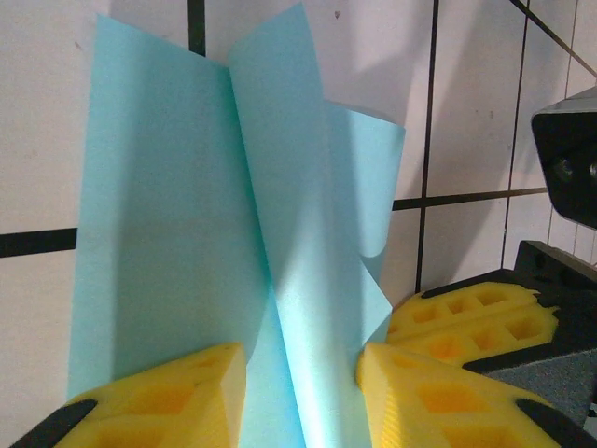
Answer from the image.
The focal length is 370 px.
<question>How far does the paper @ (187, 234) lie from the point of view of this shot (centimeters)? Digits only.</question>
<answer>8.3</answer>
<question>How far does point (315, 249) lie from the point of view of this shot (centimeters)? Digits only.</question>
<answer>8.4</answer>
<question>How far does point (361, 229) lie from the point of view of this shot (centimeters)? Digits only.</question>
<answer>11.3</answer>
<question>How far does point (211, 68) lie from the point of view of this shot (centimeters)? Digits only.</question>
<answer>8.2</answer>
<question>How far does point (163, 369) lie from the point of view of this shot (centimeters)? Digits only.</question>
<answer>7.6</answer>
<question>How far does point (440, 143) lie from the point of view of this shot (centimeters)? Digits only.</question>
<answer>15.5</answer>
